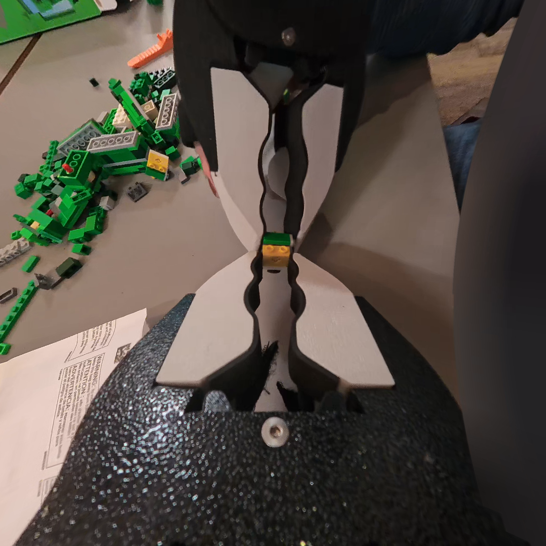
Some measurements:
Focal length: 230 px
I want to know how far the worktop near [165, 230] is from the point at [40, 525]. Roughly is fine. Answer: 0.19 metres
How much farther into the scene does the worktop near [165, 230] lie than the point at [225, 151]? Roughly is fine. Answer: 0.09 metres
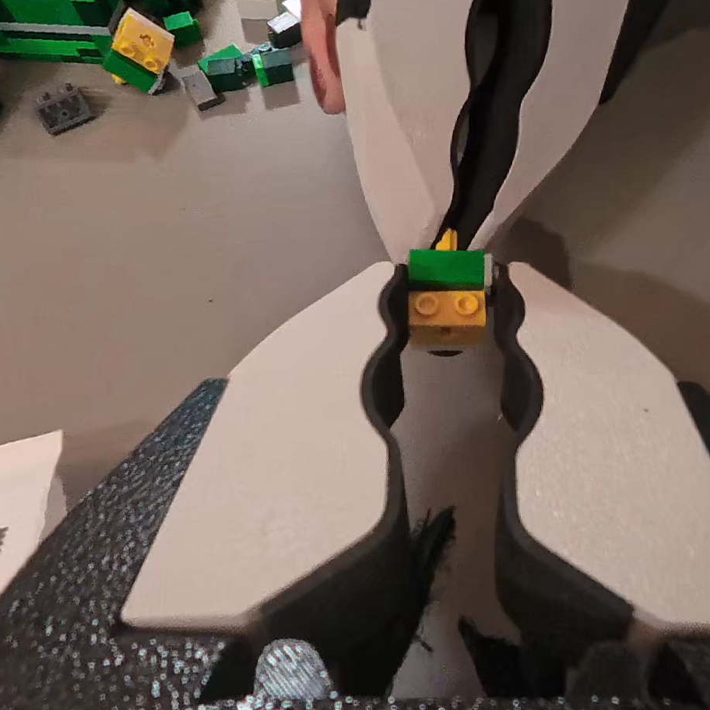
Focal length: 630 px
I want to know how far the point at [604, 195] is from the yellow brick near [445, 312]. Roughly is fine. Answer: 0.10 metres
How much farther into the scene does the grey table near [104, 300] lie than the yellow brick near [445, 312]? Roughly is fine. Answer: 0.07 metres
